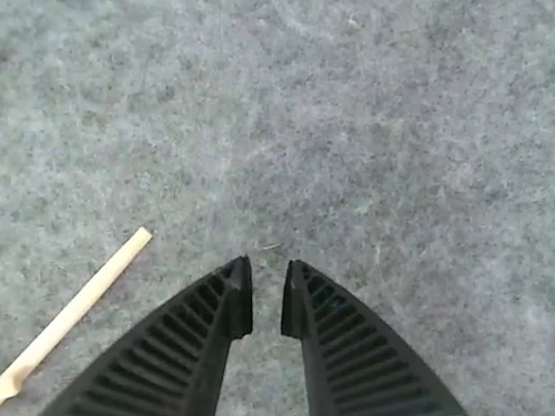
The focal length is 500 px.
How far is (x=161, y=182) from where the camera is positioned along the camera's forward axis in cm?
15.2

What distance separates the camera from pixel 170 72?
0.508ft

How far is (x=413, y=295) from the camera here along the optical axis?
5.83 inches

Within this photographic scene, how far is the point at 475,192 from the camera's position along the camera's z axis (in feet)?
0.493

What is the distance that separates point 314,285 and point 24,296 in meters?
0.088

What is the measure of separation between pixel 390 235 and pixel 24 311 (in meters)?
0.110

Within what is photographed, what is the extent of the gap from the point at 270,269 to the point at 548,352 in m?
0.083

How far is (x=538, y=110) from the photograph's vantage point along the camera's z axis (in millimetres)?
152

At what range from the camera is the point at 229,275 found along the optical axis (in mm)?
122

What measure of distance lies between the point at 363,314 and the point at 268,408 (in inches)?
2.16

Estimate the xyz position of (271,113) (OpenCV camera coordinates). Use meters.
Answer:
(-0.002, -0.029, 0.153)

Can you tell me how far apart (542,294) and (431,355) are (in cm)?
3.7

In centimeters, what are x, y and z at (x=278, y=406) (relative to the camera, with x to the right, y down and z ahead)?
(0.0, 5.6, 14.6)

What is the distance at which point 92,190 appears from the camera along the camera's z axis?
152mm

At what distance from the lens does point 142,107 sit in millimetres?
154

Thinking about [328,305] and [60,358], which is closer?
[328,305]

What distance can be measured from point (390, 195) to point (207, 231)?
56 millimetres

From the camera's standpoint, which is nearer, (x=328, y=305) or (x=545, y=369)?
(x=328, y=305)

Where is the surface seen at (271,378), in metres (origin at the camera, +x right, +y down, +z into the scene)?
(-0.002, 0.049, 0.147)

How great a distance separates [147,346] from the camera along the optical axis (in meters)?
0.096

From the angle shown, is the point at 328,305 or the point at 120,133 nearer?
the point at 328,305
